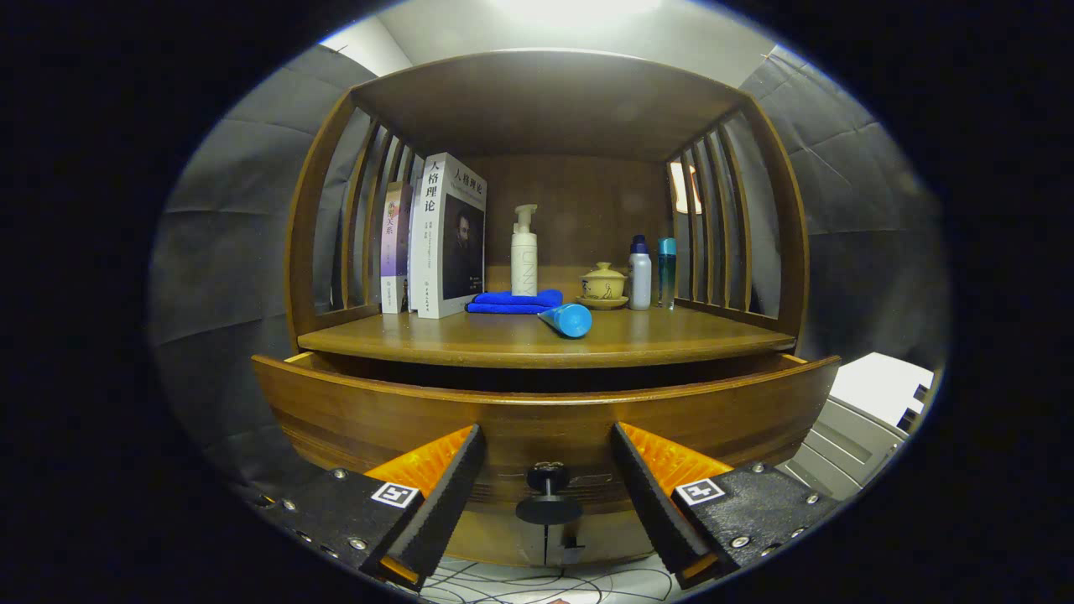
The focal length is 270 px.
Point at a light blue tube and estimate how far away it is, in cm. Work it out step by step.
Location: (568, 317)
Edge pixels: (554, 308), (588, 330)
Size in pixels = √((588 - 554)² + (330 - 308)²) = 40 px
Physical size ≈ 3.9 cm
Distance = focal length × physical size / size in pixels = 270 × 3.9 / 40 = 26.3 cm
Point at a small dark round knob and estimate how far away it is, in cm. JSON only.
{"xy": [546, 508], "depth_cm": 9.8}
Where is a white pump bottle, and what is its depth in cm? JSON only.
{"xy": [523, 240], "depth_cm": 42.5}
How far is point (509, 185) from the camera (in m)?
0.510
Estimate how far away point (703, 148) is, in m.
0.336
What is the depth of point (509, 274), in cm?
54.2
